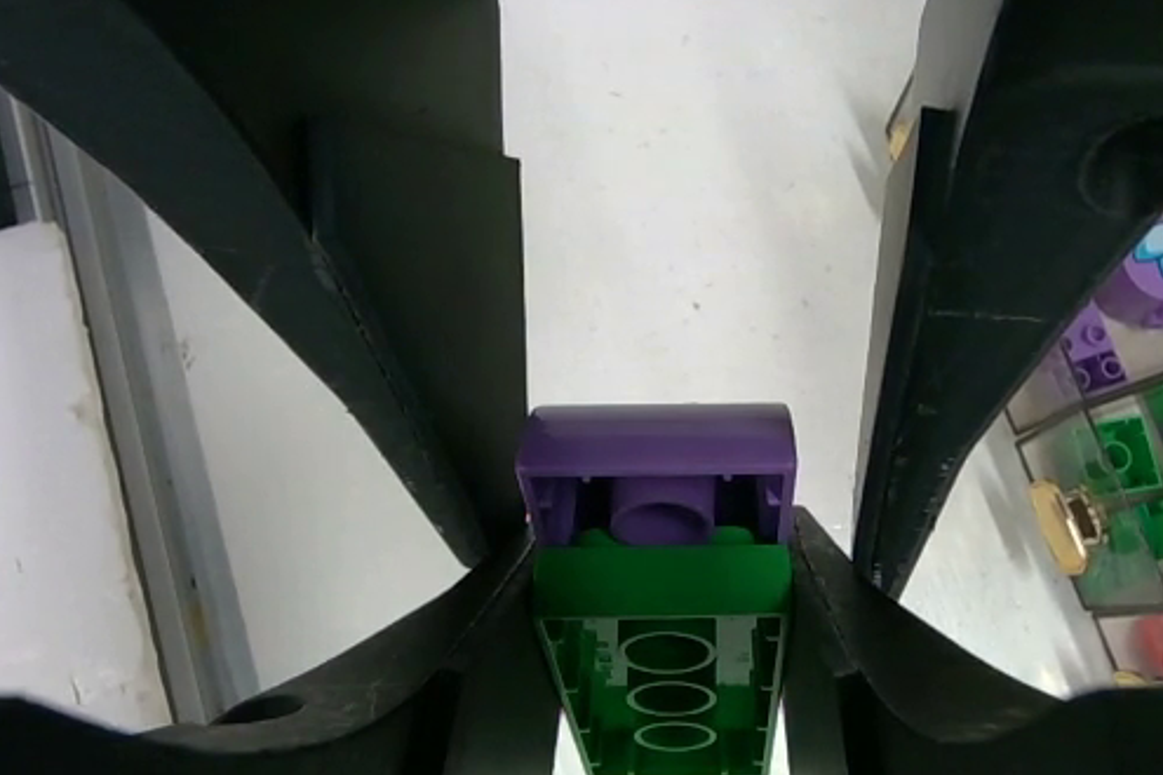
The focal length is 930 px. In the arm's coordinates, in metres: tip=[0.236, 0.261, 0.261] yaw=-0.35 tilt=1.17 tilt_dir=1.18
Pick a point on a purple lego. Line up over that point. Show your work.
Purple lego: pixel (659, 473)
Spot straight below the gripper: (674, 530)
Gap right in the picture ≈ -0.004 m
Gap up in the picture ≈ 0.001 m
Picture right, in the arm's axes = (cos(yaw), sin(yaw)) = (cos(-0.35), sin(-0.35)) = (0.939, -0.343)
Picture up, in the arm's axes = (-sin(yaw), cos(yaw)) = (0.343, 0.939)
Move = gap right × picture right + gap up × picture up = -0.004 × (0.939, -0.343) + 0.001 × (0.343, 0.939) = (-0.003, 0.002) m
Goal = tip + move = (0.236, 0.261) + (-0.003, 0.002) = (0.233, 0.263) m
Distance to move = √((-0.003)² + 0.002²) = 0.004 m
Lined up to begin with (within 0.02 m)? 0.004 < 0.02, so yes
